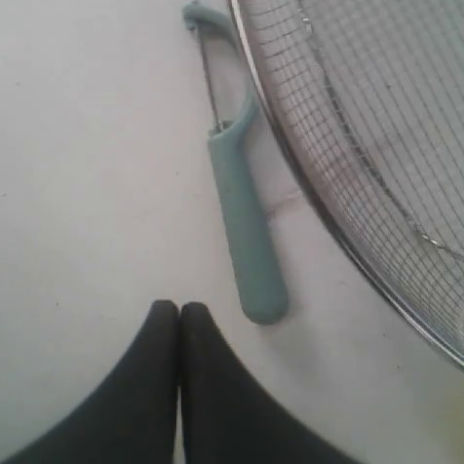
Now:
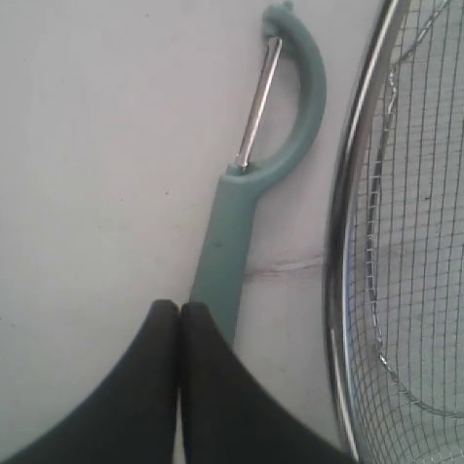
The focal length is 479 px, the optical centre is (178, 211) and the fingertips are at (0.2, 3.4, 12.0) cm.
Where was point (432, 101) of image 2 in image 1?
[342, 16]
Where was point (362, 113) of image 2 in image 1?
[249, 40]
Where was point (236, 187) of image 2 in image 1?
[219, 141]
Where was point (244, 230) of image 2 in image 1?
[241, 171]
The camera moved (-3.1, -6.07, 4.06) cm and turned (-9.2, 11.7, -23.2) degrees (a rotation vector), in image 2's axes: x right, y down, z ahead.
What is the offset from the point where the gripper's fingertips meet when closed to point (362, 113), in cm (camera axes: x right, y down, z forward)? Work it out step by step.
Same point in image 1: (249, 40)
Lens distortion: small
With the camera's turn undone = (249, 40) rotated by (9.2, -11.7, 23.2) degrees = (235, -20)
Shift in y = -20 − 113 = -133 px
Pixels from centre = -20 − 211 = -231 px
Depth = (focal length × move down − pixels from centre × move ahead) ÷ shift = (479 × (-6.07) − (-231) × 4.06) ÷ (-133) = (-2907.53 − (-937.86)) ÷ (-133) = -1969.67 ÷ (-133) = 14.8 cm
Right of the camera = (x − centre x) × depth ÷ focal length = (362 − 178) × 14.8 ÷ 479 = 5.7 cm
Down from the camera = (y − centre y) × depth ÷ focal length = (113 − 211) × 14.8 ÷ 479 = -3.0 cm
Offset = (right, down, depth) − fingertips = (5.7, -3.0, 14.8) − (0.2, 3.4, 12.0) = (5.5, -6.4, 2.8) cm
Between the fingers? no
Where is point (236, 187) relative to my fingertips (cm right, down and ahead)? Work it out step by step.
Same point in image 1: (219, 141)
Lens distortion: small
With the camera's turn undone = (219, 141) rotated by (9.2, -11.7, 23.2) degrees = (164, 65)
Shift in y = 65 − 187 = -122 px
Pixels from centre = 65 − 211 = -146 px
Depth = (focal length × move down − pixels from centre × move ahead) ÷ shift = (479 × (-6.07) − (-146) × 4.06) ÷ (-122) = (-2907.53 − (-592.76)) ÷ (-122) = -2314.77 ÷ (-122) = 19.0 cm
Right of the camera = (x − centre x) × depth ÷ focal length = (236 − 178) × 19.0 ÷ 479 = 2.3 cm
Down from the camera = (y − centre y) × depth ÷ focal length = (187 − 211) × 19.0 ÷ 479 = -1.0 cm
Offset = (right, down, depth) − fingertips = (2.3, -1.0, 19.0) − (0.2, 3.4, 12.0) = (2.1, -4.4, 7.0) cm
Between the fingers? no
